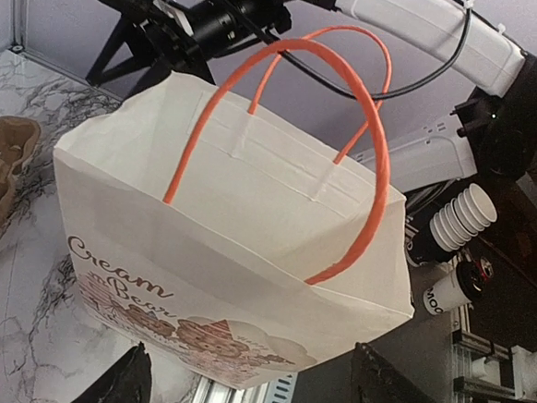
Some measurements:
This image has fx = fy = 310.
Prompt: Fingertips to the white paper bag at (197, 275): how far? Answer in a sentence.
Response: That's about 78mm.

